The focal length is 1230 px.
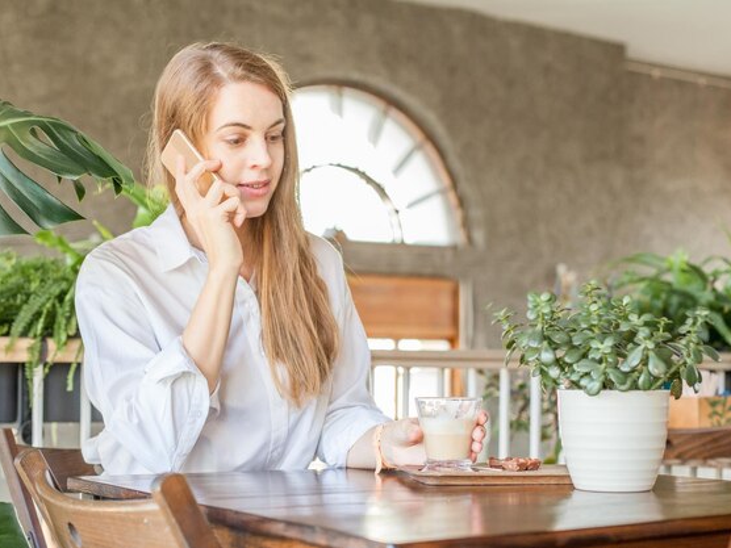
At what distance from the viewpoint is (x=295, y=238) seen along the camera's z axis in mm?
2154

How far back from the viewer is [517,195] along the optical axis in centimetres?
992

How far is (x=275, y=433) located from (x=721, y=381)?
254cm

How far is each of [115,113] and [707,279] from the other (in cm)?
457

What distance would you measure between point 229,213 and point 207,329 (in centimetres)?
20

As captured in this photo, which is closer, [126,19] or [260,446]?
[260,446]

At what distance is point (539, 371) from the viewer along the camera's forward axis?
1.57 metres

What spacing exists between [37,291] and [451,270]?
676 centimetres

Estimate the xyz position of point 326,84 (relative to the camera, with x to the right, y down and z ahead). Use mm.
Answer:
(-282, -1378, 8969)

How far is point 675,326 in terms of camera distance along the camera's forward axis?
163 inches

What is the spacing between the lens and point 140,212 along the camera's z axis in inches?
146

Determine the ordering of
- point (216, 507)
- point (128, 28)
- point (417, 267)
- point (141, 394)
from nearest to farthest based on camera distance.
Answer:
point (216, 507) < point (141, 394) < point (128, 28) < point (417, 267)

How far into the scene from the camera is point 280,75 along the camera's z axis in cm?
213

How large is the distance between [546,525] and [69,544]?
1.73 feet

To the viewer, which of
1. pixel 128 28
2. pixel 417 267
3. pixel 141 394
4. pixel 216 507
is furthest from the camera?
pixel 417 267

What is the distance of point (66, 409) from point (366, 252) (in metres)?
6.14

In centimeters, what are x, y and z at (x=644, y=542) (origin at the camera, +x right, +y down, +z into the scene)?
(28, 27, 124)

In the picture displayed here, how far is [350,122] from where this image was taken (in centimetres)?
911

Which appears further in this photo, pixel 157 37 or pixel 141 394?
pixel 157 37

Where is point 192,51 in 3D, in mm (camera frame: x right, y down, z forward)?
(-294, -377, 2094)

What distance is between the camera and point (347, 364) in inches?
87.2

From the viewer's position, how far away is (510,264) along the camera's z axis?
32.5 ft
